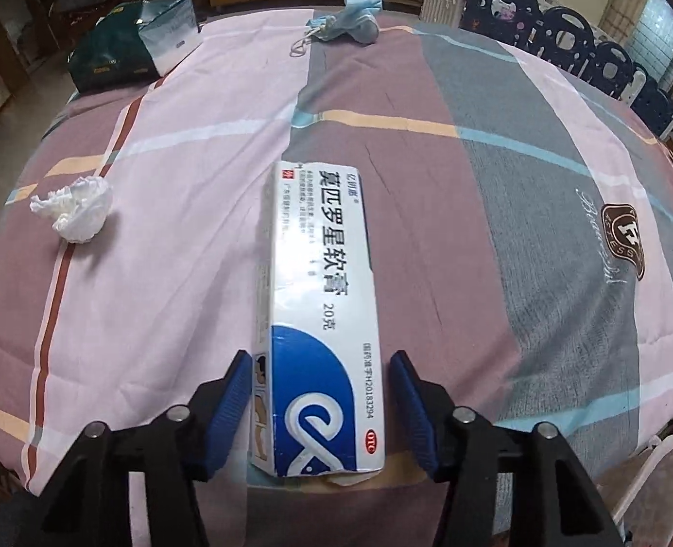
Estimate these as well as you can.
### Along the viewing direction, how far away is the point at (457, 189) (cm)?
16.9 centimetres

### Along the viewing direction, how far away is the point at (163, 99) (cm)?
19.7 centimetres

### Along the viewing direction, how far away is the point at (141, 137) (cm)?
17.8 centimetres

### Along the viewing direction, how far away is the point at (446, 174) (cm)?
17.3 centimetres

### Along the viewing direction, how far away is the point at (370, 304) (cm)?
11.7 centimetres

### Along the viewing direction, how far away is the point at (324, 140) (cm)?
17.6 centimetres

